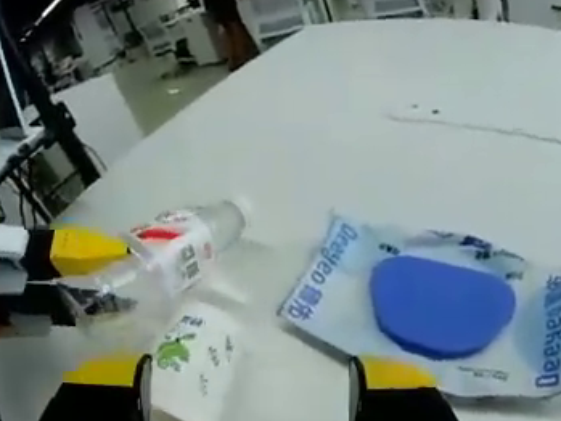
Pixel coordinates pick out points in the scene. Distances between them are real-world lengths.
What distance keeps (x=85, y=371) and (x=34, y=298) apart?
0.150 m

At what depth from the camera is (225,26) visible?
121.85 inches

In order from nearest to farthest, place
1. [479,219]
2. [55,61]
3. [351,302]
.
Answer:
[351,302] → [479,219] → [55,61]

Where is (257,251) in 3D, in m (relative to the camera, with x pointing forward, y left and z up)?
(0.317, 0.021, -0.038)

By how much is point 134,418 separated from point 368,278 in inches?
8.25

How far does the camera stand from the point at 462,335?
0.188 meters

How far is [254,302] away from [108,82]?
1.981m

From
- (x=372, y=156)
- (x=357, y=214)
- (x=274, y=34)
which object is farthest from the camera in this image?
(x=274, y=34)

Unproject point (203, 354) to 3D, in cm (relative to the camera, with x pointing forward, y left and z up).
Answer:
(19.3, 4.6, -8.9)

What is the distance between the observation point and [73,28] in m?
4.228

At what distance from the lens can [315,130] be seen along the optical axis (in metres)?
0.458

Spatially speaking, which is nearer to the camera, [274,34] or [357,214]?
[357,214]

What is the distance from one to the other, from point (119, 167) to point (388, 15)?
99.49 inches

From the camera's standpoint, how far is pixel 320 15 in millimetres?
3160

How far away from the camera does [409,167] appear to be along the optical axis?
0.346 meters

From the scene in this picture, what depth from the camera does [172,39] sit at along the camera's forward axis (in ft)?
13.325

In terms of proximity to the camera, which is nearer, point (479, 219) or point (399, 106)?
point (479, 219)

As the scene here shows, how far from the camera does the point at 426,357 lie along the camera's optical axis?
0.190 metres

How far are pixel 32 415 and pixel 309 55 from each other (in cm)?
83.8

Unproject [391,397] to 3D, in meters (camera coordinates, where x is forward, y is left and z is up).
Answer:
(0.082, -0.032, -0.052)

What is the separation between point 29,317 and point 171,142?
43.8 centimetres

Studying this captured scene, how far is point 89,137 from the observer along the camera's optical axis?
1.742 metres
